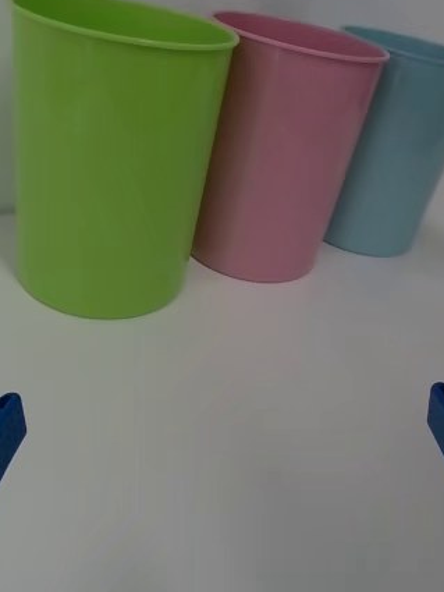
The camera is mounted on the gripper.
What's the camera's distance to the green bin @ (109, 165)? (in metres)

0.353 metres

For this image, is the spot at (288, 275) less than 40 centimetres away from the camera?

No

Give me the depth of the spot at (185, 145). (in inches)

14.7 inches

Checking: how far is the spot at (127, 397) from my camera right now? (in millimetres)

370 millimetres

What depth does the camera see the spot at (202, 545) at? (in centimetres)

30.3 centimetres

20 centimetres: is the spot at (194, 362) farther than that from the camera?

Yes

